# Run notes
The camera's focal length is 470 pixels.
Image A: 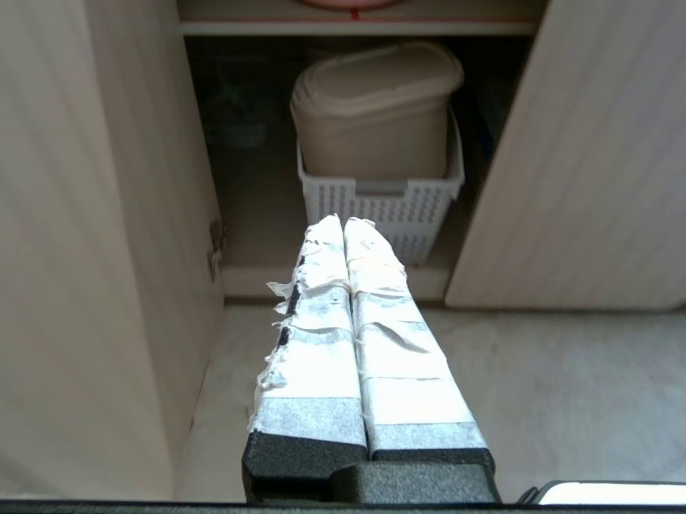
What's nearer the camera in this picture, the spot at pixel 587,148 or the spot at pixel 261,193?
the spot at pixel 587,148

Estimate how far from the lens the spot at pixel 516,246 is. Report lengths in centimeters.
about 73.4 centimeters

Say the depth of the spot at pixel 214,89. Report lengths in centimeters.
about 116.8 centimeters

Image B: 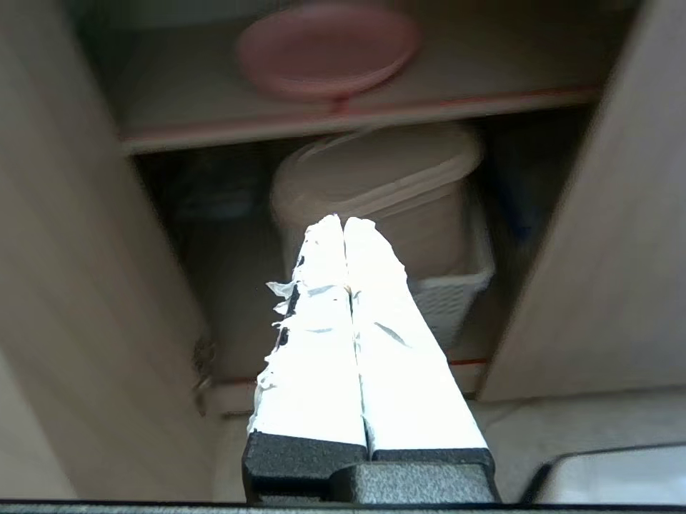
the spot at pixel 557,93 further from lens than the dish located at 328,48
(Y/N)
N

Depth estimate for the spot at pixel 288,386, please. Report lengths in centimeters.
about 7.3 centimeters

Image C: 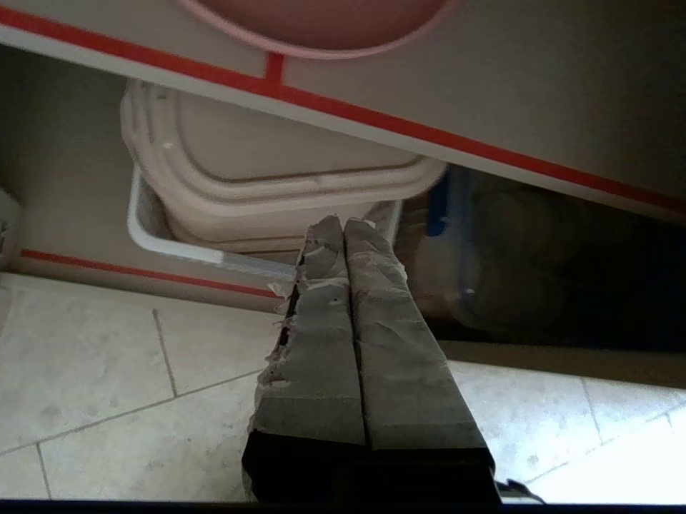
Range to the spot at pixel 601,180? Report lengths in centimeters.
about 31.5 centimeters

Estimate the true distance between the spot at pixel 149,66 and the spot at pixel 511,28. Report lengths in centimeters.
about 21.9 centimeters

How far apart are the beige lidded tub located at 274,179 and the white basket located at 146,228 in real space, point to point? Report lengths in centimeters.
about 15.6 centimeters

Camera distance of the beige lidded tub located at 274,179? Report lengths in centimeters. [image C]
about 33.5 centimeters

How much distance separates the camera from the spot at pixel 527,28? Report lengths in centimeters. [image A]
about 59.3 centimeters

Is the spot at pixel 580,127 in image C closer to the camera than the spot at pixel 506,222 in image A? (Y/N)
Y

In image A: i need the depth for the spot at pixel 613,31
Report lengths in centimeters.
about 48.1 centimeters

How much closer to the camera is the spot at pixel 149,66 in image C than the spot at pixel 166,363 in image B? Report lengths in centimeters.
29.2 centimeters

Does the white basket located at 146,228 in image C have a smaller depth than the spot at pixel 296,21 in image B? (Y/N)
Y

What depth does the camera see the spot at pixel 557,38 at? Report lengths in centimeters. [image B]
about 53.0 centimeters

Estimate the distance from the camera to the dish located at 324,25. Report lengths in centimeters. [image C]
about 24.7 centimeters

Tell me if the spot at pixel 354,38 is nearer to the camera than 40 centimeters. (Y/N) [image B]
N

